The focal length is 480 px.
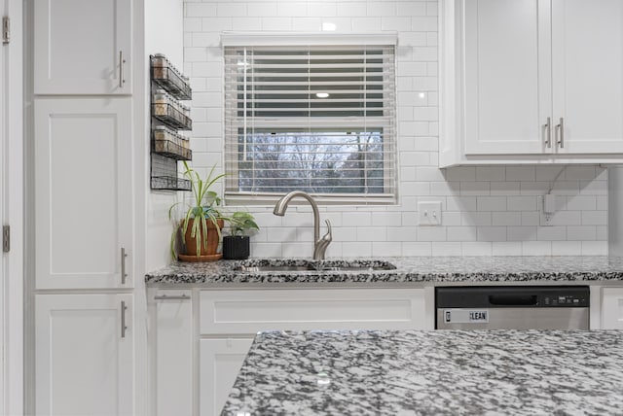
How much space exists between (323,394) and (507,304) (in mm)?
1616

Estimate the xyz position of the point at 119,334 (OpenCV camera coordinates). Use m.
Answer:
(-0.79, 0.52, 1.97)

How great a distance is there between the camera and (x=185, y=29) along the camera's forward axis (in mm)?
2672

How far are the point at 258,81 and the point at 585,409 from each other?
95.6 inches

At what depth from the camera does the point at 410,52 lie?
2.69 metres

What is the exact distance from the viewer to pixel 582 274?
2.03m

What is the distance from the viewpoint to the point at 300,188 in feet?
8.91

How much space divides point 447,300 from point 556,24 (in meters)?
1.43

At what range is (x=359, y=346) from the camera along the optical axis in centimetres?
86

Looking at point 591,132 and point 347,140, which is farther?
point 347,140

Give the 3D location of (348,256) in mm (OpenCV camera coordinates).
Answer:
(201, 266, 2662)

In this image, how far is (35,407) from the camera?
6.47ft

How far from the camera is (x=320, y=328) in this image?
205 cm

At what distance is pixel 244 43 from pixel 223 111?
396 mm

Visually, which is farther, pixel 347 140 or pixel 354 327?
pixel 347 140

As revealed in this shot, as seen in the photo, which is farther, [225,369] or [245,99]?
[245,99]

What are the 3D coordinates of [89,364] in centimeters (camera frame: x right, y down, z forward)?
(-91, 64, 198)

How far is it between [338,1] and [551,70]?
117 cm

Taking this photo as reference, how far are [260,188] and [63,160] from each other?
1.03m

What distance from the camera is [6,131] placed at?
1.86 m

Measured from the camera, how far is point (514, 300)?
203 cm
